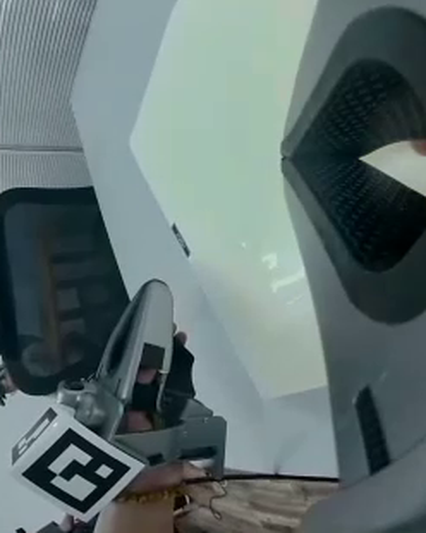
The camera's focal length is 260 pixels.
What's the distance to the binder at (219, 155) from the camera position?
19.9 cm

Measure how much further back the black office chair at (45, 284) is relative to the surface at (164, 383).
33.4 cm

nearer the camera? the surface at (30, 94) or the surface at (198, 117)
the surface at (198, 117)

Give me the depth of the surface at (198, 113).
20.0 cm

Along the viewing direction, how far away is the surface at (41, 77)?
81.5 cm

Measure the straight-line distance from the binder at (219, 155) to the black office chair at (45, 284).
53.7 cm

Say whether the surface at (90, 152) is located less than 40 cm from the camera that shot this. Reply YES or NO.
NO

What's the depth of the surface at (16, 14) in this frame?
49.2 cm

